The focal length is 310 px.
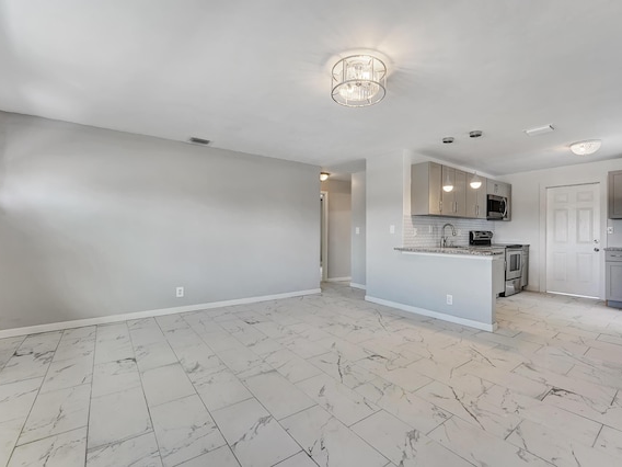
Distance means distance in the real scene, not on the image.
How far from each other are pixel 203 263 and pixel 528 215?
6197mm

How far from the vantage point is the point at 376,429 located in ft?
5.85

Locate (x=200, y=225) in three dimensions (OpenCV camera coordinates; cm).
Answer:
(-159, -12, 452)

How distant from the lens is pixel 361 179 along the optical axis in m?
6.51

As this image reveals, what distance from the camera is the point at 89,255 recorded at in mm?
3769

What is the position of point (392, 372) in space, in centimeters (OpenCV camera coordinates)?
(67, 113, 249)

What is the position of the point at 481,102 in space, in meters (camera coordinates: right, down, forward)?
(1.61, -1.23, 2.84)

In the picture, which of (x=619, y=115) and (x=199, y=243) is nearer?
(x=619, y=115)

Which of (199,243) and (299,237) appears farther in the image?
(299,237)

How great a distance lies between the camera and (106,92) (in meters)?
2.84

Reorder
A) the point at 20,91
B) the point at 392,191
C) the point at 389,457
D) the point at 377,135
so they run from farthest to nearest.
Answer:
the point at 392,191
the point at 377,135
the point at 20,91
the point at 389,457

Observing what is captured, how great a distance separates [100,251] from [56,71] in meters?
2.08

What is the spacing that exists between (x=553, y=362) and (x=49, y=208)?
5.39m

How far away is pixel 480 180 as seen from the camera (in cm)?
526

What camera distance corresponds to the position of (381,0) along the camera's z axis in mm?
1629

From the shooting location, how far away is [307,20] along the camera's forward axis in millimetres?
1801

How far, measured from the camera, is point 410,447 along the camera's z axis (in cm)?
163

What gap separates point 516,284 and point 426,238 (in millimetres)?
2210

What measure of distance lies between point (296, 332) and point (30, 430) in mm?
2209

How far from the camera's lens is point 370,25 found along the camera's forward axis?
1.82 m

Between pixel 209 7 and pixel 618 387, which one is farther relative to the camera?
pixel 618 387

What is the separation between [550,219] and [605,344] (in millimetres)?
3418

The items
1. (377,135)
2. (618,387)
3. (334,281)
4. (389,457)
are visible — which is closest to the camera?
(389,457)
